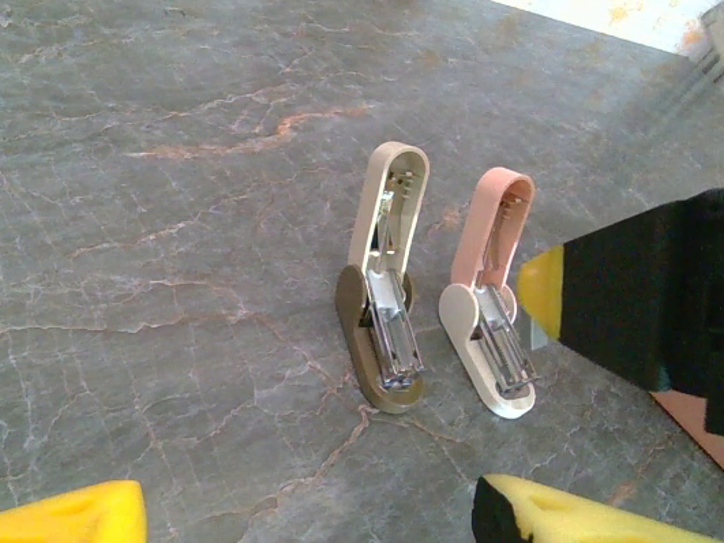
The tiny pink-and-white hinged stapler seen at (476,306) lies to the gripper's right.
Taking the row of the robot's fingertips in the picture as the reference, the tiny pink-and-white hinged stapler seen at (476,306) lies above it.
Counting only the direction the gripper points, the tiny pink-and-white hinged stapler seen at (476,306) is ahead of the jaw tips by 15.3 cm.
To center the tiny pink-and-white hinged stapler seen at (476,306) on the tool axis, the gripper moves 7.7 cm right and 3.5 cm down.
